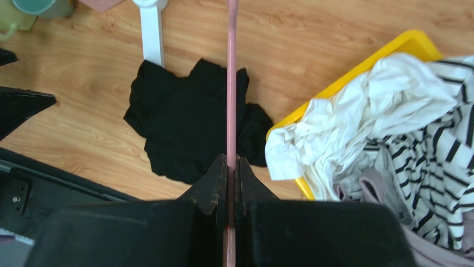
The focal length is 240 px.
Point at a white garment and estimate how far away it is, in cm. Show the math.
Pixel: (395, 97)
Edge pixels: (288, 179), (427, 66)
Apparent size = sqrt((427 - 288)^2 + (179 - 66)^2) = 179 px
Physical size: about 21.4 cm
Distance from the camera = focal length * physical size / apparent size = 240 * 21.4 / 179 = 28.7 cm
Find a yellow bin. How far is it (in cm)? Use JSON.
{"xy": [412, 43], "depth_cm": 30.9}
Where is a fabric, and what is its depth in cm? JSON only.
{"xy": [175, 115], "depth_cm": 35.2}
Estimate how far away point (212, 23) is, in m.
0.398
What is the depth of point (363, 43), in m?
0.371
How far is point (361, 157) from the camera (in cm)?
36.1
